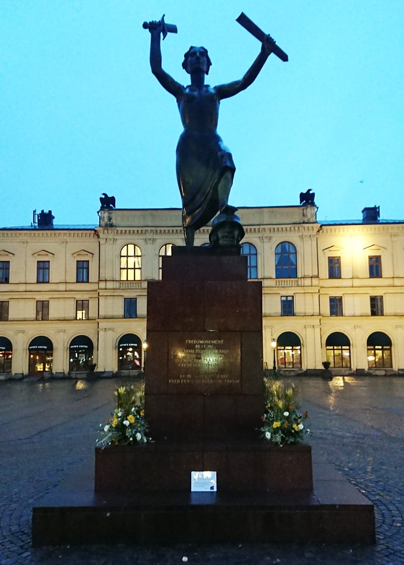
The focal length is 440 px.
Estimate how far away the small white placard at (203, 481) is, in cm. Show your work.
Endpoints: (190, 481), (217, 481)
True size ≈ 32.6 cm
Apparent size = 217 - 190 = 27 px
Distance = focal length * true size / apparent size = 440 * 32.6 / 27 = 531.3 cm
